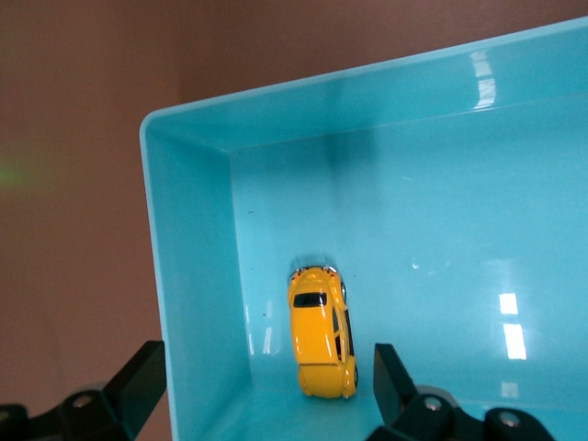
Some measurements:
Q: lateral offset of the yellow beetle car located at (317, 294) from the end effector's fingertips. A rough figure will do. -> 3 centimetres to the right
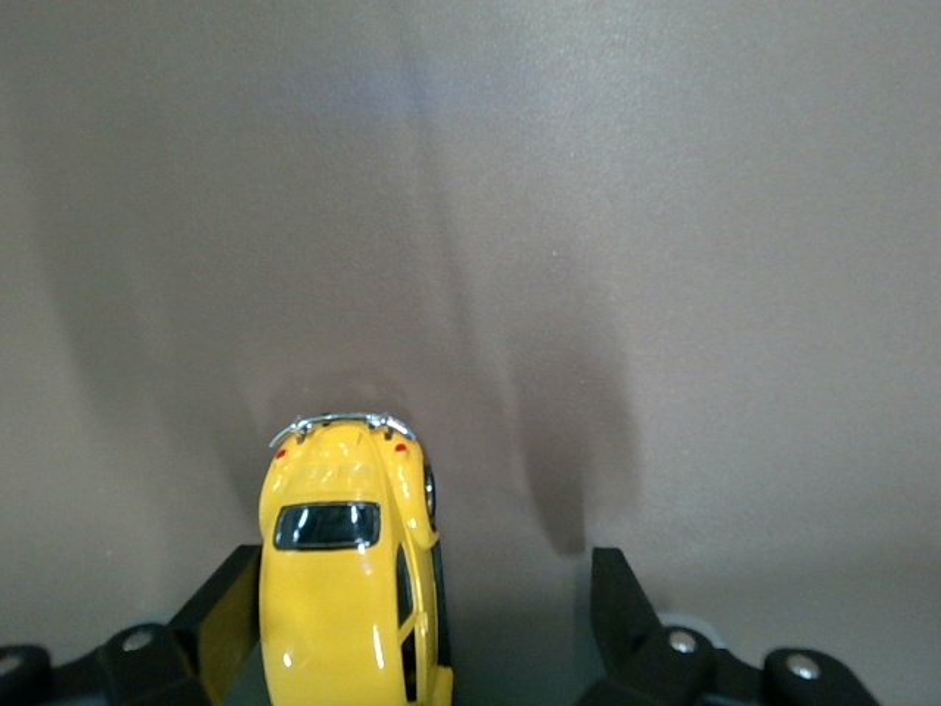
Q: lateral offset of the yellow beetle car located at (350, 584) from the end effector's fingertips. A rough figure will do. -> 2 centimetres to the left
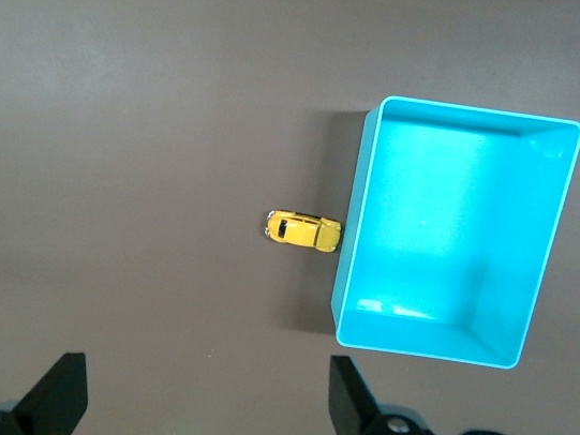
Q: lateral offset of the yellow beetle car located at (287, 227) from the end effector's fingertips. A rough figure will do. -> 8 centimetres to the right
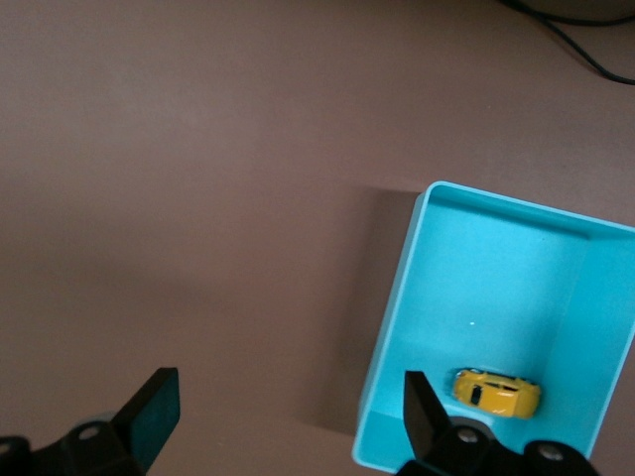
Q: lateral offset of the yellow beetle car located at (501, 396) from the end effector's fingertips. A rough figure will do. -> 24 centimetres to the right
